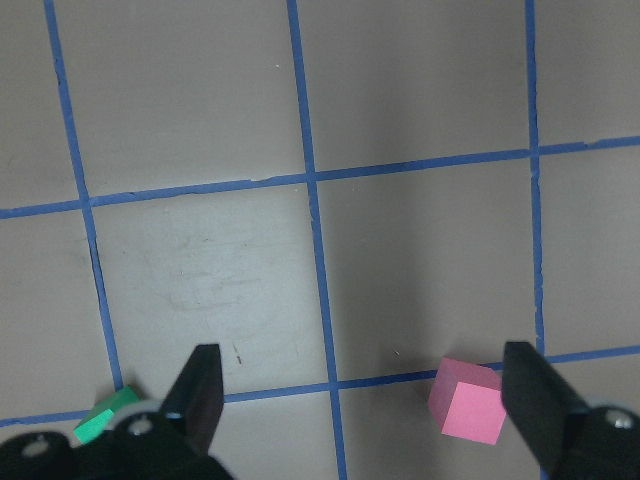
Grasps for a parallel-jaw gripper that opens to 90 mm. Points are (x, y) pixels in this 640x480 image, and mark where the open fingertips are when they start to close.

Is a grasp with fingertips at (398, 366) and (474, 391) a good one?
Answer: No

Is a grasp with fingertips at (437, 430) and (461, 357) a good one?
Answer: Yes

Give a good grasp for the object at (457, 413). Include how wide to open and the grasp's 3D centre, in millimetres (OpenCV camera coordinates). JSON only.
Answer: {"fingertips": [[423, 402], [501, 394]], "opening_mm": 86, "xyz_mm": [147, 175, 511]}

